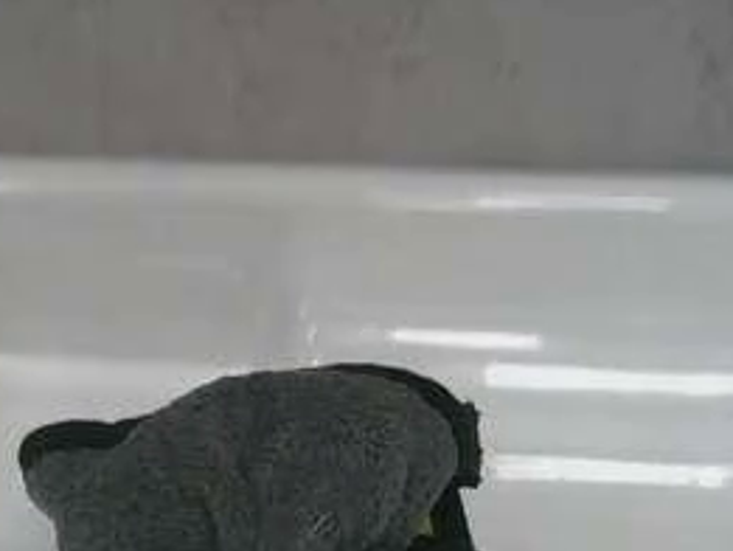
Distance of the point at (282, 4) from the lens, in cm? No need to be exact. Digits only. 37
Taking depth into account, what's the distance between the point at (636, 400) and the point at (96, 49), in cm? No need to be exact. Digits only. 22
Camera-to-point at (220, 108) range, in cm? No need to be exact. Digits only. 38
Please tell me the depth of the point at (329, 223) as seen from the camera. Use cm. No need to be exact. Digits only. 38
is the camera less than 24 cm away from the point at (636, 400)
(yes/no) No.
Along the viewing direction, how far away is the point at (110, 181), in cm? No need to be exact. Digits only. 38
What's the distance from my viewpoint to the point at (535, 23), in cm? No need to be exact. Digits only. 38
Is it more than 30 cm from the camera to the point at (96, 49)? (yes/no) Yes.
